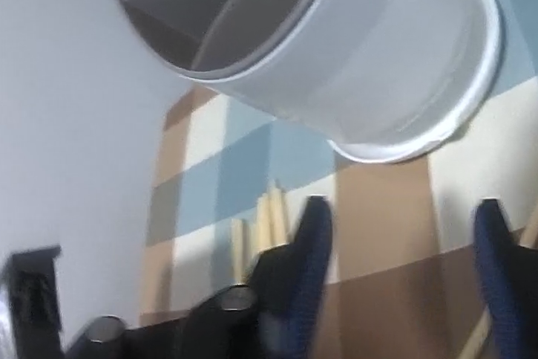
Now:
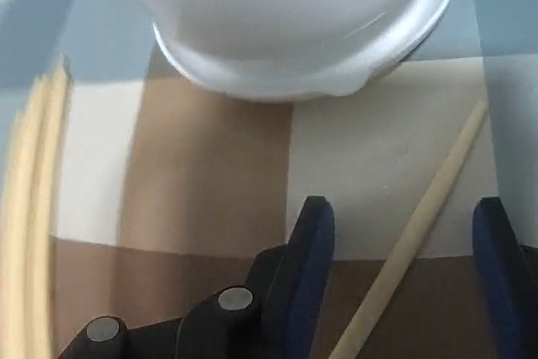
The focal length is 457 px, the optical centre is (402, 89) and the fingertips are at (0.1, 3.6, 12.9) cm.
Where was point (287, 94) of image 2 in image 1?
[418, 149]
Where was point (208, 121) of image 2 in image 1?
[378, 184]
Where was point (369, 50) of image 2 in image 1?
[453, 104]
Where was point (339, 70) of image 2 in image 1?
[440, 123]
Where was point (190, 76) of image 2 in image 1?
[360, 160]
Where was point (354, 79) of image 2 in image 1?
[451, 125]
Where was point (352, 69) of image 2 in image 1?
[448, 119]
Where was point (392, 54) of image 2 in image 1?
[473, 99]
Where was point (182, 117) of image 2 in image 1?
[363, 188]
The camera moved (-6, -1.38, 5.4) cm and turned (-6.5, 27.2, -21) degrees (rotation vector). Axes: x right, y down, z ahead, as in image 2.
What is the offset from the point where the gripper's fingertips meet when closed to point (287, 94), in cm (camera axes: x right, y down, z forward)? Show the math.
In image 1: (418, 149)
Lens distortion: small
With the camera's turn undone = (418, 149) rotated by (6.5, -27.2, 21) degrees = (177, 60)
Shift in x = 177 − 287 = -110 px
Pixels from centre = 177 − 402 = -225 px
Depth = (focal length × move right − pixels from centre × move ahead) ÷ shift = (457 × (-6) − (-225) × 5.4) ÷ (-110) = (-2742 − (-1215)) ÷ (-110) = -1527 ÷ (-110) = 13.9 cm
Right of the camera = (x − centre x) × depth ÷ focal length = (287 − 402) × 13.9 ÷ 457 = -3.5 cm
Down from the camera = (y − centre y) × depth ÷ focal length = (94 − 89) × 13.9 ÷ 457 = 0.2 cm
Offset = (right, down, depth) − fingertips = (-3.5, 0.2, 13.9) − (0.1, 3.6, 12.9) = (-3.6, -3.4, 1.0) cm
Is that point where the fingertips would close? no
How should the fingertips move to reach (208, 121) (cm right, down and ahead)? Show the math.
In image 1: (378, 184)
Lens distortion: too large to triangulate
Estimated depth ≈ 14.7 cm
Right of the camera ≈ -6.7 cm
Down from the camera ≈ 1.1 cm
Offset = (right, down, depth) − fingertips = (-6.7, 1.1, 14.7) − (0.1, 3.6, 12.9) = (-6.8, -2.5, 1.8) cm
Is that point where the fingertips would close? no
